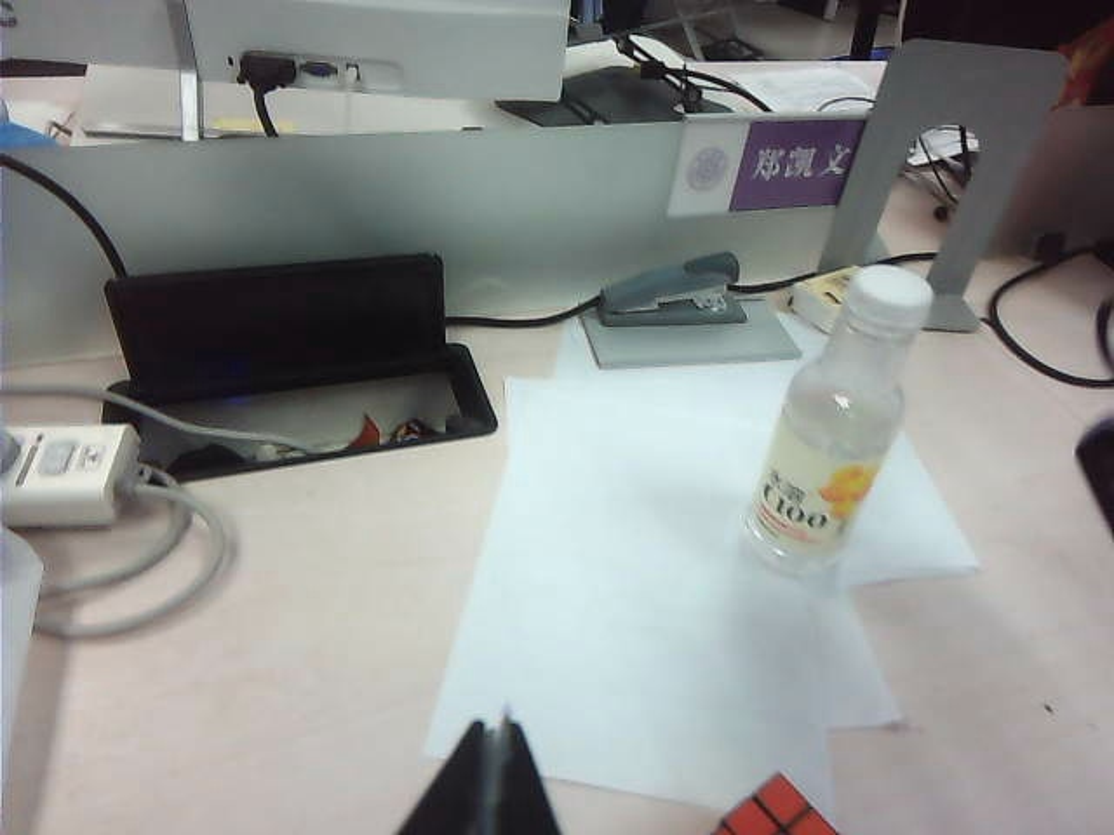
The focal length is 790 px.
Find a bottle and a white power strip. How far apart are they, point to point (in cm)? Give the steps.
Bottle: pixel (841, 413), depth ≈ 42.9 cm
White power strip: pixel (63, 474), depth ≈ 46.3 cm
Offset in the image plane ≈ 44.4 cm
Depth offset = 46.3 - 42.9 = 3.4 cm
Total distance = √(offset in the image plane² + depth offset²) = √(44.4² + 3.4²) = 44.5 cm
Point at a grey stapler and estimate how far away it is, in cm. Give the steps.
Pixel: (686, 294)
Opposite edges: (603, 293), (727, 288)
Size in the image = √((727 - 603)² + (293 - 288)²) = 124 px
Actual size ≈ 11.1 cm
Depth = focal length · actual size / size in the image = 790 · 11.1 / 124 = 70.7 cm
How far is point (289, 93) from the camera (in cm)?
69.8
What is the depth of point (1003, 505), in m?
0.577
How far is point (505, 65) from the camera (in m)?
0.699
